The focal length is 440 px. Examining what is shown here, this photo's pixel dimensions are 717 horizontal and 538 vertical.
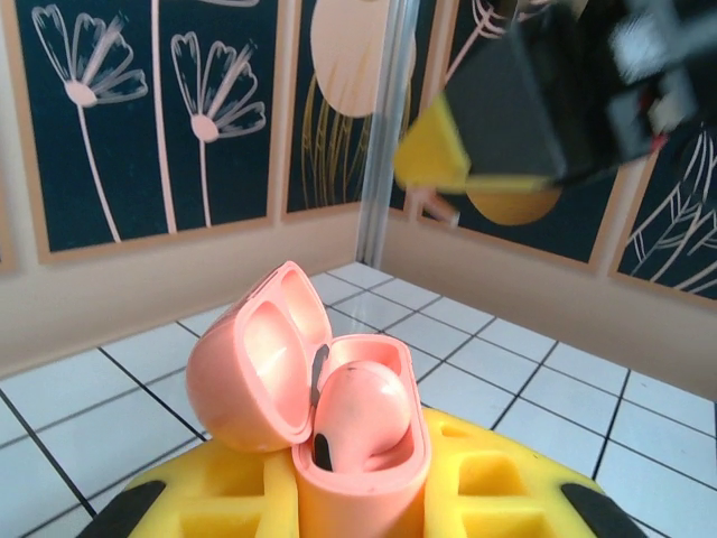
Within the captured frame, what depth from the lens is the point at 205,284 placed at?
25.60 inches

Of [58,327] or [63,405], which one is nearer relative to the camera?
[63,405]

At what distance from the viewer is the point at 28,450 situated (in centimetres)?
37.0

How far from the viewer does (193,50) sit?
0.53 meters

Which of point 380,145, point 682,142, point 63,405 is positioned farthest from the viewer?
point 380,145

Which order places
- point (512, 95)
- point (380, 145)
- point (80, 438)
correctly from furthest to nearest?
point (380, 145)
point (80, 438)
point (512, 95)

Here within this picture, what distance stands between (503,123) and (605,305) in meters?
0.64

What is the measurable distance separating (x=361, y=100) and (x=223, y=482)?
31.86 inches

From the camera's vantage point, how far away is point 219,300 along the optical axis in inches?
26.79

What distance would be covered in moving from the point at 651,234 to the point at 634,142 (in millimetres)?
592

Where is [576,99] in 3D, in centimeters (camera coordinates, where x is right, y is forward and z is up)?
(8.2, 16.4, 6.4)

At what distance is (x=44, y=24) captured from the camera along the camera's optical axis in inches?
16.13

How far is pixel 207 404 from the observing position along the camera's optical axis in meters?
0.06

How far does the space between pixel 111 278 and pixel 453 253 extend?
571 mm

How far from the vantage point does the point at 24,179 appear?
0.43 m

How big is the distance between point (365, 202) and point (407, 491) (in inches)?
33.78

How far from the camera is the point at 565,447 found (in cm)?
45.5

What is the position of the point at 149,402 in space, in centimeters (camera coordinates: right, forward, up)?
(-20.7, 44.1, -13.2)

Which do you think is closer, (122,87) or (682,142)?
(122,87)

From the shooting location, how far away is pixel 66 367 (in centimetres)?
47.3

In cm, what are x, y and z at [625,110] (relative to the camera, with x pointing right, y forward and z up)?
(9.3, 15.1, 5.5)

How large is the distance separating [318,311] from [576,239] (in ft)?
2.29

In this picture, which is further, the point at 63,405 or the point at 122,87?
the point at 122,87
